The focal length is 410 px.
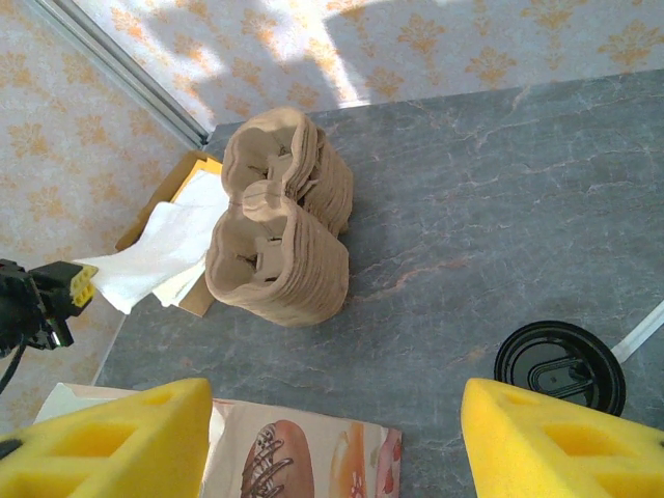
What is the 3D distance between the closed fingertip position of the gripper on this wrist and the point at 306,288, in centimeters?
28.7

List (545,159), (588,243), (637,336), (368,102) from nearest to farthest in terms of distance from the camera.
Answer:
1. (637,336)
2. (588,243)
3. (545,159)
4. (368,102)

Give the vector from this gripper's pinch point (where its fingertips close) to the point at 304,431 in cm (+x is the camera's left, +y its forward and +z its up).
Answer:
(1.9, 13.8, -7.1)

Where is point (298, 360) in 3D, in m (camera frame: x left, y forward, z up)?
(0.044, 0.475, -0.135)

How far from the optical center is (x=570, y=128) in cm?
45.2

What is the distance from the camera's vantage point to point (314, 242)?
0.39 m

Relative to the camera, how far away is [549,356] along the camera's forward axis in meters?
0.33

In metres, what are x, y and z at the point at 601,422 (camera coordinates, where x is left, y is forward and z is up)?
(-0.046, 0.070, -0.031)

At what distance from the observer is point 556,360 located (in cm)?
33.0

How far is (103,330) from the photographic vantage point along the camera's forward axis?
70.0 centimetres

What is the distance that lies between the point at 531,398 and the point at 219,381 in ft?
1.61

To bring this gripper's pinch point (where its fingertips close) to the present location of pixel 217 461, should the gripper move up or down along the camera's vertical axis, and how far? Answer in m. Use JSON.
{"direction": "down", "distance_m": 0.054}

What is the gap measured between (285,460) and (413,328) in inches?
9.69

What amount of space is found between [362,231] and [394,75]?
0.738 feet

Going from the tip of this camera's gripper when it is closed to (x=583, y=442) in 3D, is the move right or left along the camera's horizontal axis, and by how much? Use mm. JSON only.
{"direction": "right", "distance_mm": 43}

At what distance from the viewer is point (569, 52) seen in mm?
452

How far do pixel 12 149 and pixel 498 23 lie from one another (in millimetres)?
664

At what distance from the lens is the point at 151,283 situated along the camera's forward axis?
0.55m

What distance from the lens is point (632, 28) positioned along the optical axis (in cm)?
41.2

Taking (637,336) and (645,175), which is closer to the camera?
(637,336)

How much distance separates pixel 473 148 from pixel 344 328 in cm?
26.9

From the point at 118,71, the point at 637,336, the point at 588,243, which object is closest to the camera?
the point at 637,336

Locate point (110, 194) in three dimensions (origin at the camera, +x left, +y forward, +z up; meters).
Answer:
(0.391, 0.697, 0.088)

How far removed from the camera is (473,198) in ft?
1.53

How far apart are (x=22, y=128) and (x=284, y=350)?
501mm

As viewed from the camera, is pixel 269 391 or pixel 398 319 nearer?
pixel 398 319

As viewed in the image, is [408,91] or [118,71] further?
[118,71]
